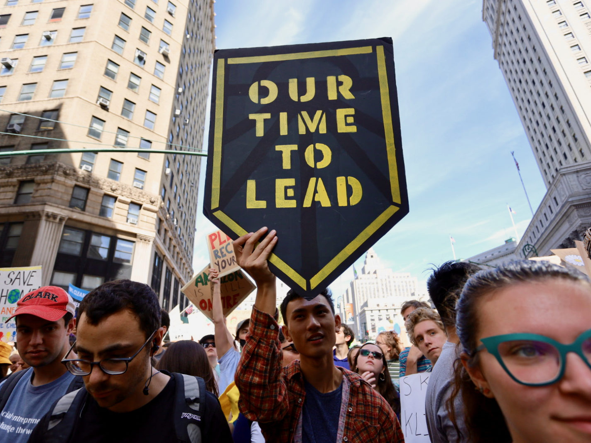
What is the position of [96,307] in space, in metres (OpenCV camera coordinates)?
(-1.07, 0.46, 1.81)

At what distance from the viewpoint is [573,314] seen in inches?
41.0

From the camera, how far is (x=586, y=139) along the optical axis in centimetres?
4333

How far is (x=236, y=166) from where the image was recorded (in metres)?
1.99

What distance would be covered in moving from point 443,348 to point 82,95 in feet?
90.4

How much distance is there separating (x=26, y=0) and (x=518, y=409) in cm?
3993

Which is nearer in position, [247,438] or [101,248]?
[247,438]

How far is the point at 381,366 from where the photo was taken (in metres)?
3.64

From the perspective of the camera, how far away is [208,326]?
39.7 feet

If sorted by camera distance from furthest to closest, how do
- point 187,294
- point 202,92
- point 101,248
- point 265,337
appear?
point 202,92 → point 101,248 → point 187,294 → point 265,337

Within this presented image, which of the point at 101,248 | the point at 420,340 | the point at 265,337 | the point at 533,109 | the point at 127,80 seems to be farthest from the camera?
the point at 533,109

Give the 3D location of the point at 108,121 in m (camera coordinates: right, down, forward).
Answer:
(-13.18, -7.09, 23.76)

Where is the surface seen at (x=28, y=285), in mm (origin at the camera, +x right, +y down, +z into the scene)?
(-5181, 1229, 6482)

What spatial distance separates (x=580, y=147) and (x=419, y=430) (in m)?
56.6

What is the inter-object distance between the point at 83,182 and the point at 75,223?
2.68 meters

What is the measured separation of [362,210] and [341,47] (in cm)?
119

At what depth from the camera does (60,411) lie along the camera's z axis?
1747mm

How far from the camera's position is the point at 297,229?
1834 mm

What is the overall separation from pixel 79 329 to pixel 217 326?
1.73 meters

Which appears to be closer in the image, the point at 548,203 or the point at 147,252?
the point at 147,252

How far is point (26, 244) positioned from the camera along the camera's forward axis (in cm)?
1906

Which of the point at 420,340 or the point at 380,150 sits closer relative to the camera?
the point at 380,150

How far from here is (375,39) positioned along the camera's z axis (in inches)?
90.0
